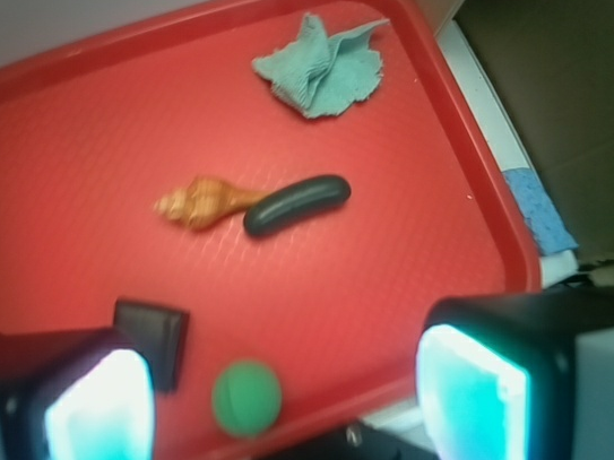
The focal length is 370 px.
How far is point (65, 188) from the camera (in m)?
0.254
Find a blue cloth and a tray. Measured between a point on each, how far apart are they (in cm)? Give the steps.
Blue cloth: pixel (546, 226), depth ≈ 25.6 cm
Tray: pixel (66, 141), depth ≈ 26.0 cm
Offset across the image ≈ 34.8 cm
Depth offset = 26.0 − 25.6 = 0.4 cm
Straight-line distance = √(offset across the image² + depth offset²) = √(34.8² + 0.4²) = 34.8 cm
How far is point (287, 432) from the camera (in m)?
0.221
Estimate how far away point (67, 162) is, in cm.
25.7
